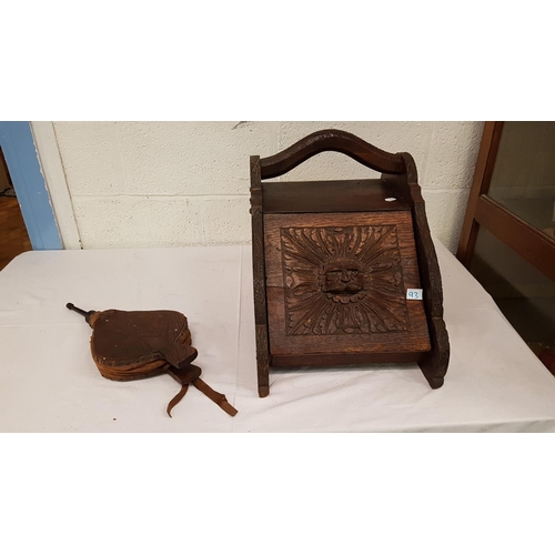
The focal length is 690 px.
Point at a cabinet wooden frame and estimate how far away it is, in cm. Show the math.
Location: (344, 203)
Edges: (306, 137), (433, 387)
Apparent size = sqrt((433 - 306)^2 + (387 - 137)^2) = 280 px
Actual size ≈ 46.6 cm
Depth = focal length * actual size / apparent size = 690 * 46.6 / 280 = 114.8 cm
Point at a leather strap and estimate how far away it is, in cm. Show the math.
Location: (200, 385)
Edges: (167, 371), (236, 411)
Apparent size = sqrt((236 - 167)^2 + (411 - 371)^2) = 80 px
Actual size ≈ 13.1 cm
Depth = focal length * actual size / apparent size = 690 * 13.1 / 80 = 113.0 cm
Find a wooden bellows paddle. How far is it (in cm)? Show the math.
Location: (148, 350)
Edges: (66, 305), (236, 412)
Apparent size = sqrt((236 - 66)^2 + (412 - 305)^2) = 201 px
Actual size ≈ 33.6 cm
Depth = focal length * actual size / apparent size = 690 * 33.6 / 201 = 115.3 cm
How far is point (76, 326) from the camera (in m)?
1.28
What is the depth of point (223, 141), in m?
1.48
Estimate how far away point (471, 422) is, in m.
1.05
